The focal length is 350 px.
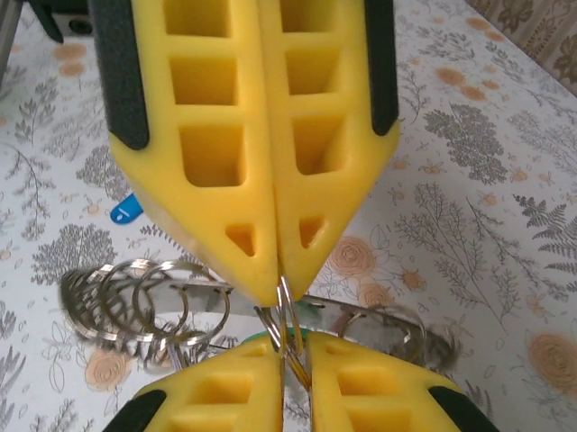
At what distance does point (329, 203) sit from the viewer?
0.065 m

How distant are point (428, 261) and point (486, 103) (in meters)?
0.265

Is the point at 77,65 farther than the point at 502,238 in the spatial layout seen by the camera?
Yes

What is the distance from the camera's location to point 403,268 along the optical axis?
0.980ft

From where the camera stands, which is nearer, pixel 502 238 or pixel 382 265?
pixel 382 265

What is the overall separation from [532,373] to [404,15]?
0.542 m

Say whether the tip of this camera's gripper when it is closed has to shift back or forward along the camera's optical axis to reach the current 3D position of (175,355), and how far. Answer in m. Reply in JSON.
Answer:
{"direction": "forward", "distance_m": 0.145}

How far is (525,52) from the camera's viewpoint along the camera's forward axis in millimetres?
567

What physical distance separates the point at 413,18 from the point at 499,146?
295mm

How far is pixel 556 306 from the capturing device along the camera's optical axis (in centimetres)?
28.9

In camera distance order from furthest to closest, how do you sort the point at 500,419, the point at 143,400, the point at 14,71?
1. the point at 14,71
2. the point at 500,419
3. the point at 143,400

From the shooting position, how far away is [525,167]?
383mm

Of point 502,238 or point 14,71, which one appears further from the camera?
point 14,71

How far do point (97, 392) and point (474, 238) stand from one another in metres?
0.324

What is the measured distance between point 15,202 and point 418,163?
386mm

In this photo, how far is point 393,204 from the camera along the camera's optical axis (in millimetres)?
338

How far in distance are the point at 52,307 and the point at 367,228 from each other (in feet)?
0.850

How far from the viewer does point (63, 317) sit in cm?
25.3

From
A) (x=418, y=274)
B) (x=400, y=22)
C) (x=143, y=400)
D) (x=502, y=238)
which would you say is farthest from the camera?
(x=400, y=22)

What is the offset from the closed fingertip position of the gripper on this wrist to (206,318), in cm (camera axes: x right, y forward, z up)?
(-6.4, 16.8, -4.1)

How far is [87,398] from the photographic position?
22.5 cm

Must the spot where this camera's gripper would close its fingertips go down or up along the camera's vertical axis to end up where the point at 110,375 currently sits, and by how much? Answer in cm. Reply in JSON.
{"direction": "down", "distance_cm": 7.2}

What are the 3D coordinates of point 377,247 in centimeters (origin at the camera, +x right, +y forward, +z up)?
(7.5, 30.9, -2.8)

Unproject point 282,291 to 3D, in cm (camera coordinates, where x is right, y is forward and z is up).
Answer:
(-0.2, 6.4, -1.4)

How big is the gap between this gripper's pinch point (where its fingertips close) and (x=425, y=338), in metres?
0.203

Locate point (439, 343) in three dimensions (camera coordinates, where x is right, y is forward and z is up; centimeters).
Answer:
(11.2, 26.4, -9.6)

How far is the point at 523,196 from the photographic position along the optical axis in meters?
0.358
